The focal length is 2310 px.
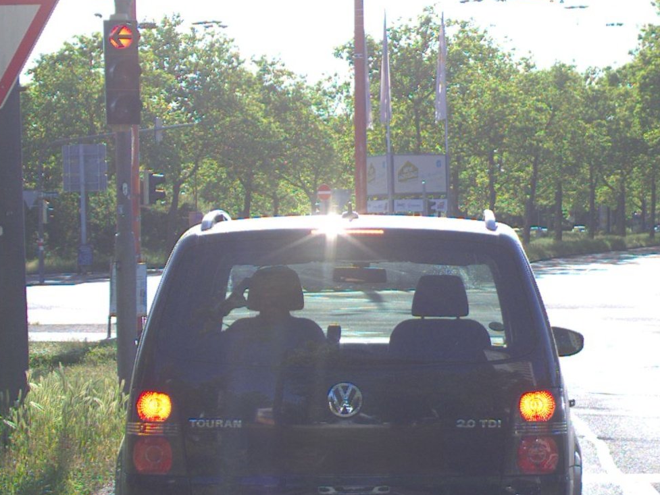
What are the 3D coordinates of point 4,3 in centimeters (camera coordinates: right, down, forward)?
(-204, -152, 1462)

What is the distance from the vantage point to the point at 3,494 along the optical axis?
12300 mm

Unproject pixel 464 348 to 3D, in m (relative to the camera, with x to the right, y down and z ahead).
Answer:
(0.47, 0.35, 8.02)

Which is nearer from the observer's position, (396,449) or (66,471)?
(396,449)

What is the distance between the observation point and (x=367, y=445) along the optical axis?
802 centimetres

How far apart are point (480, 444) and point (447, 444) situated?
0.47ft

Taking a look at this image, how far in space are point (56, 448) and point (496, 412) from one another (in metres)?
6.42

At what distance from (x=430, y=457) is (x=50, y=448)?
612 cm

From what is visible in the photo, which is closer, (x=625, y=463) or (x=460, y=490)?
(x=460, y=490)

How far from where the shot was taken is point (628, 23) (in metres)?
40.6

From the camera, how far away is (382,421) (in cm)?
796

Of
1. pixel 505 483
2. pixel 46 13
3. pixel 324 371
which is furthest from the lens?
pixel 46 13

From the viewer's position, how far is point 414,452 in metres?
8.04

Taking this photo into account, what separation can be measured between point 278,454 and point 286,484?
0.84ft

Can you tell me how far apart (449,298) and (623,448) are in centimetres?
925

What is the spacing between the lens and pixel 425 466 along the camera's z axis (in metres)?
8.08

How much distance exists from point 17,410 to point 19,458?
1.24 ft

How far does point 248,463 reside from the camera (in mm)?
8049

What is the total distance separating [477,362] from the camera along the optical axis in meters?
8.06

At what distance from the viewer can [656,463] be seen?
16.0 m

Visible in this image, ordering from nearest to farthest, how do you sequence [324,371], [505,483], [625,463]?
[505,483]
[324,371]
[625,463]

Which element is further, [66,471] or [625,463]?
[625,463]

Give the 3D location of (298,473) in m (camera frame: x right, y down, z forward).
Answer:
(-0.11, 0.78, 8.09)
